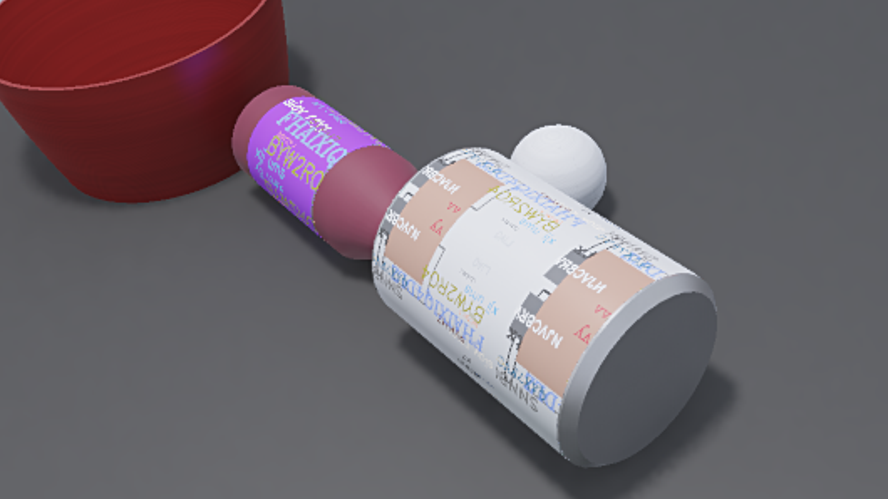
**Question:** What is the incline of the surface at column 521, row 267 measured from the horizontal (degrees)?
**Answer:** Approximately 23 deg

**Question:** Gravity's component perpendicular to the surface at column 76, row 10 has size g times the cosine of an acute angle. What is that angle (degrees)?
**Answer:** Approximately 82 deg

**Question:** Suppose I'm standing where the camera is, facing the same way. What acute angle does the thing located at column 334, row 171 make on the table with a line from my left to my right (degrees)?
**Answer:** Approximately 52 deg

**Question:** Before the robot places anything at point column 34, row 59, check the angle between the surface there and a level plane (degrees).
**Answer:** Approximately 81 deg

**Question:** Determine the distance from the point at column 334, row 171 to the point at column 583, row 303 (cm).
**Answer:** Approximately 15 cm

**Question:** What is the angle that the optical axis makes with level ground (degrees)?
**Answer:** Approximately 42 deg

